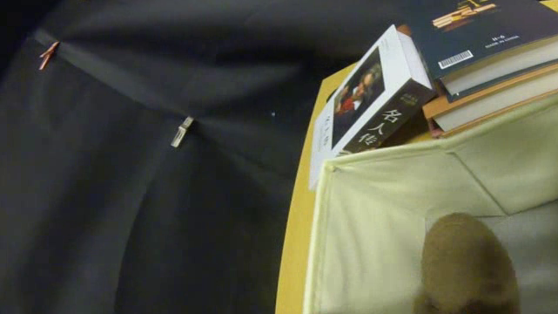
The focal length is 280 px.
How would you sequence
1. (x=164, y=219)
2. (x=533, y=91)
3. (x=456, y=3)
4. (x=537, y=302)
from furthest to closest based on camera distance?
(x=164, y=219) > (x=456, y=3) > (x=533, y=91) > (x=537, y=302)

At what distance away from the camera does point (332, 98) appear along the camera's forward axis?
52.0 centimetres

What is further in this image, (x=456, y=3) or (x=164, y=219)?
(x=164, y=219)

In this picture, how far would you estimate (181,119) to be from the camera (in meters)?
0.949

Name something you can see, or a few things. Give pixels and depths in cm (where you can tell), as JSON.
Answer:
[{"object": "cream fabric storage box", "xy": [366, 254], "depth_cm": 20.7}, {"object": "brown suede shoe", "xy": [466, 269]}]

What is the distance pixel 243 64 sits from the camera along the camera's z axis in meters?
0.786

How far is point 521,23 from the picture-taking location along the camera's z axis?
0.187 metres

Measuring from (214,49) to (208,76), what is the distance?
0.107 m

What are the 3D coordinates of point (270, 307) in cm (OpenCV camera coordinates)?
(-6.2, 51.0, 77.0)

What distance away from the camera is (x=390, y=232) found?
23.3cm

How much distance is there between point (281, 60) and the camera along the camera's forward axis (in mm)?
754

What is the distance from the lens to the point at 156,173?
84.6 cm

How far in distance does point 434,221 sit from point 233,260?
0.694 meters

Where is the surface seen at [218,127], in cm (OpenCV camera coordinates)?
(-21.2, -11.7, 96.1)

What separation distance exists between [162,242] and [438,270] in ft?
2.472

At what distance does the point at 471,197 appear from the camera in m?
0.199

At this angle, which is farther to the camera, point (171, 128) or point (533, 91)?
point (171, 128)

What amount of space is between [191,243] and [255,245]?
8.08 inches
